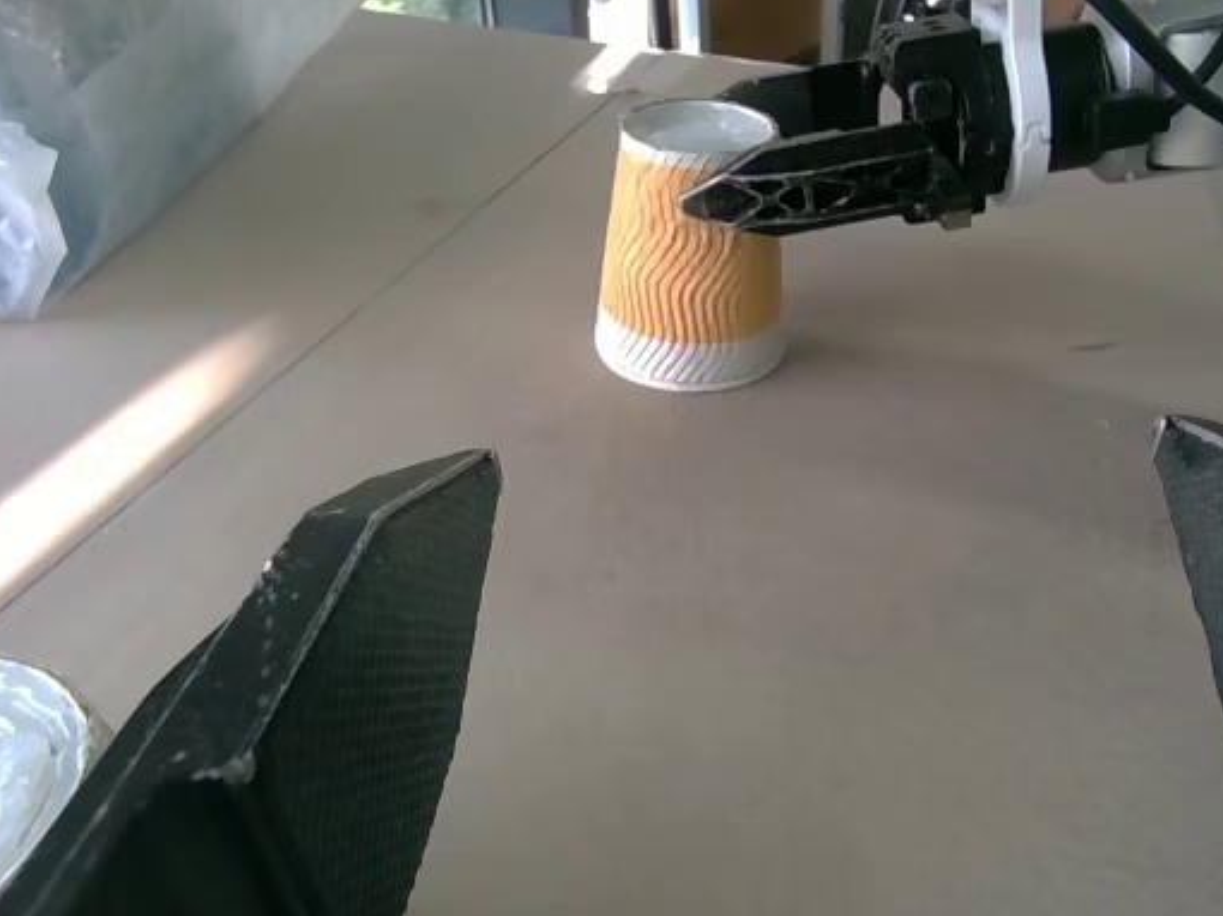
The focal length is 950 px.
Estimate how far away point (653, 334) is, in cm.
33.5
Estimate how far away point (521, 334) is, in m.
0.36
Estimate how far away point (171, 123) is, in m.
0.43
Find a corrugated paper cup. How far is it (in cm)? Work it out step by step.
Pixel: (689, 310)
Edges: (689, 101), (689, 392)
Apparent span = 392 − 101 = 291 px
Actual span ≈ 10.1 cm
Distance from the camera = focal length × actual span ÷ apparent span = 950 × 10.1 ÷ 291 = 33.0 cm
